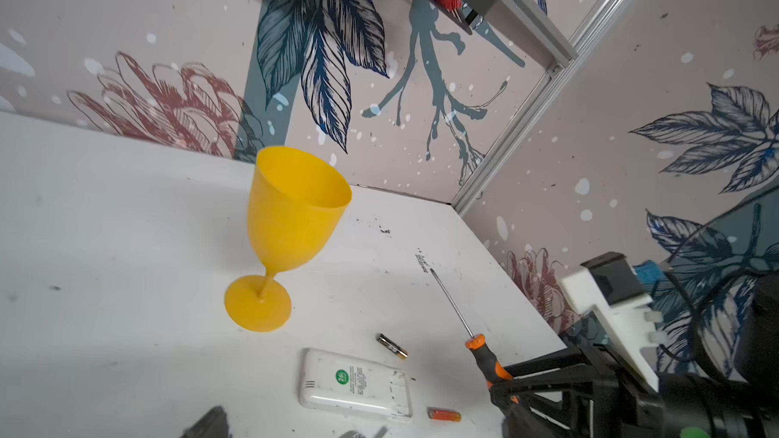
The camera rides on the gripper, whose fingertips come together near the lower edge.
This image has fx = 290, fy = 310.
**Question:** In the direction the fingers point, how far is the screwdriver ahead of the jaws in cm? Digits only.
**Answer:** 13.0

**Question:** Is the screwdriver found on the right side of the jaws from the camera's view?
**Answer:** yes

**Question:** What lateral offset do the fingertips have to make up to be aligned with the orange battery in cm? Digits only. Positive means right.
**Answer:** 10.2

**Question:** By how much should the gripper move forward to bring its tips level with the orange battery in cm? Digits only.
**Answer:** 16.4

